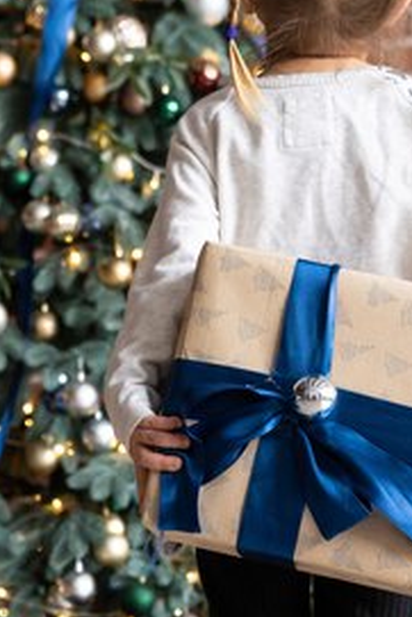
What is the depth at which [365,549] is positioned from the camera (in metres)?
1.75

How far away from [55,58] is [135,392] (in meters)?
1.52

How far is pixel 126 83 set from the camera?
3.30 metres

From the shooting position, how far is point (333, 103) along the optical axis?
1880 millimetres

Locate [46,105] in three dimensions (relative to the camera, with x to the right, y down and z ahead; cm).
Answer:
(-29, -37, 329)

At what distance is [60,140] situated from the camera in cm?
331

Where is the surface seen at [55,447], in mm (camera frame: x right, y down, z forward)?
(-267, 247, 3218)

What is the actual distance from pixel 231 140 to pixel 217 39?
1.51 m

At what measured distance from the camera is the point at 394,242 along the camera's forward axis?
188 centimetres

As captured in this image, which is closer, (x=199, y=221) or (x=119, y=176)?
(x=199, y=221)

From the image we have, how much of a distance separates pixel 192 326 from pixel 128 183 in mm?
1520

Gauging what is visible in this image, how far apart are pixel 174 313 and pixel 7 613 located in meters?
1.45

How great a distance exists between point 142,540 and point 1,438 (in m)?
0.31

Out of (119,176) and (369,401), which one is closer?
(369,401)

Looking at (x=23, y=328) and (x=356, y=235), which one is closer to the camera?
(x=356, y=235)

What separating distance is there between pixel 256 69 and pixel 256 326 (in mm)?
343

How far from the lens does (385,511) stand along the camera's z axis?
1716mm

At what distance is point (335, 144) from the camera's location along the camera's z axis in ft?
6.15

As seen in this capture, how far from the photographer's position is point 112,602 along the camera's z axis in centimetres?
326

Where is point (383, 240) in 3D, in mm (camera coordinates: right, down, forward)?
(184, -71, 1879)

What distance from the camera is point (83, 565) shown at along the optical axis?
10.5 ft
